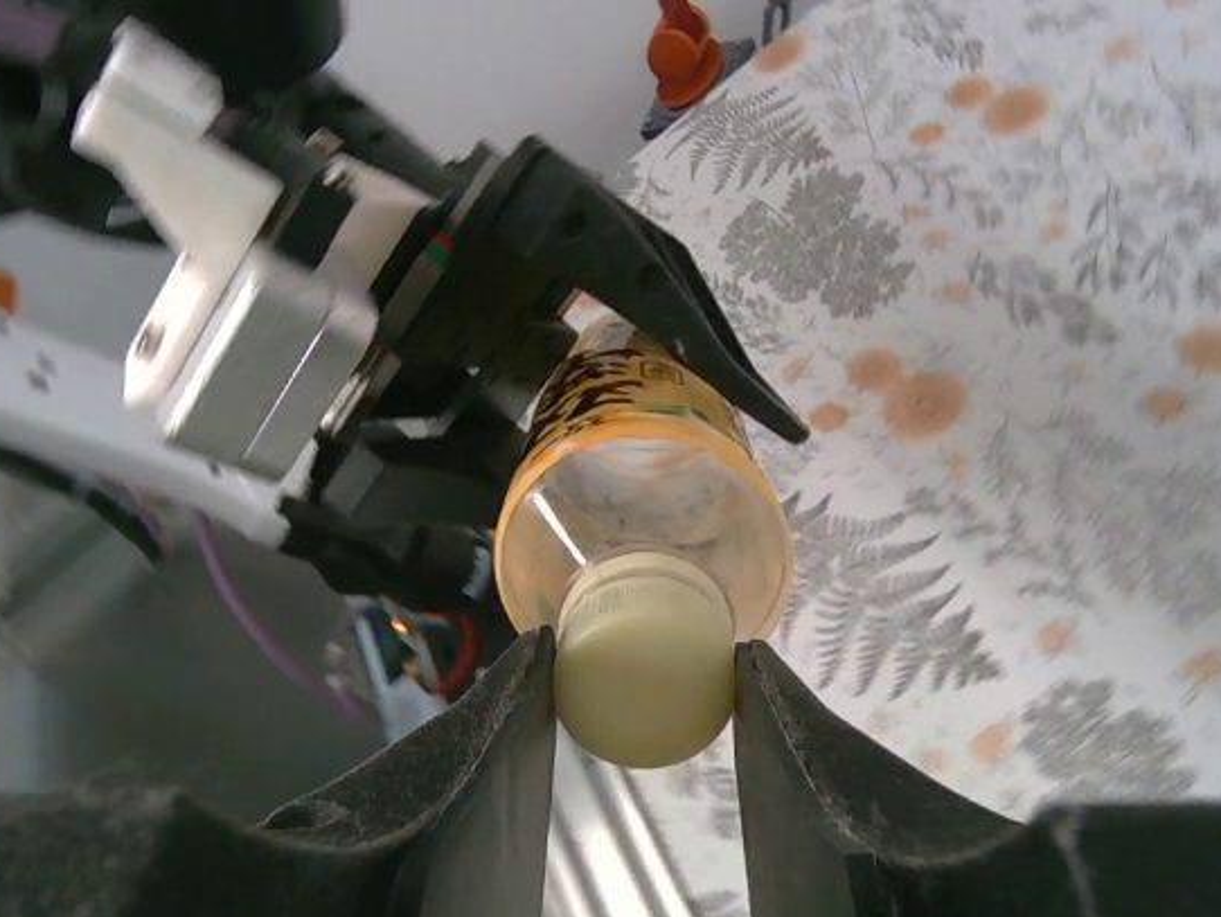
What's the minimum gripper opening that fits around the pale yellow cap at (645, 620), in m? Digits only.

0.03

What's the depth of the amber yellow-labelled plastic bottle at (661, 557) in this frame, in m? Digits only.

0.15

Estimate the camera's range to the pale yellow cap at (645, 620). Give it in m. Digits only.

0.14

